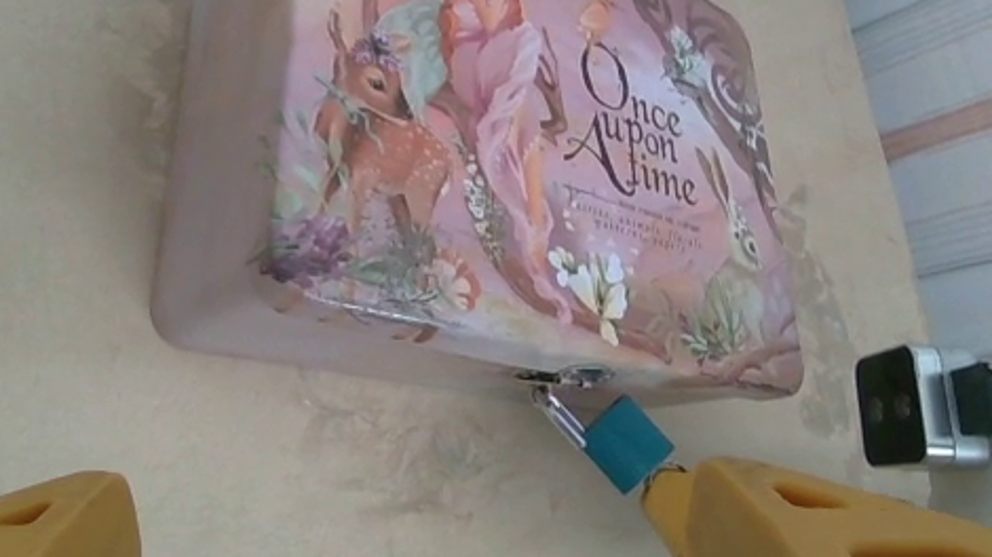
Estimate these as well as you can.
In 3D, how far are the fingertips from the pink tin at (469, 100) in inches?
7.1
what is distance of the padlock at (630, 444) to the camera
Use inches.
11.1
Is the gripper currently to the right of the padlock at (630, 444), so that it must move left? Write 1 for yes and 0 for no.
0
